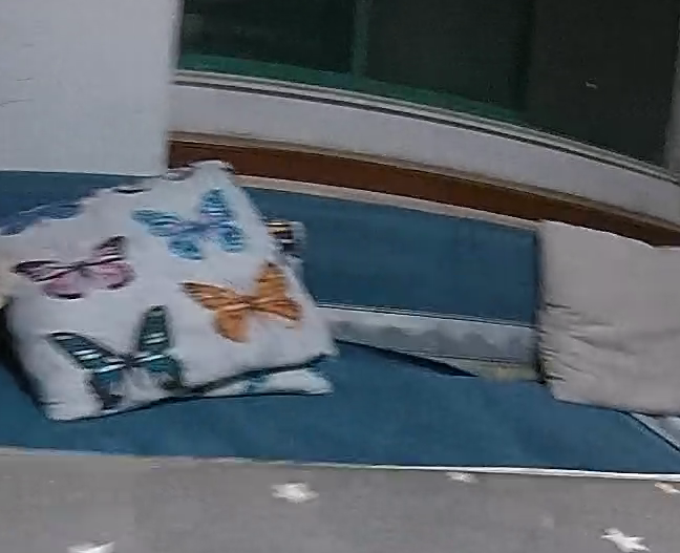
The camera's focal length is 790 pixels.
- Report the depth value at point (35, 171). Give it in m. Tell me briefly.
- It's about 1.78 metres away.
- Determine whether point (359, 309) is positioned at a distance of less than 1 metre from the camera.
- Nope.
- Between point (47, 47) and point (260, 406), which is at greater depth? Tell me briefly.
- Looks like point (47, 47).
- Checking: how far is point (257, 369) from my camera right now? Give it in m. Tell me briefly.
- It's 1.48 metres away.
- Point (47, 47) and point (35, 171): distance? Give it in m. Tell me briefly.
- About 0.31 metres.
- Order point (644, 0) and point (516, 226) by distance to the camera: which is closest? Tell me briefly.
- It's point (516, 226).
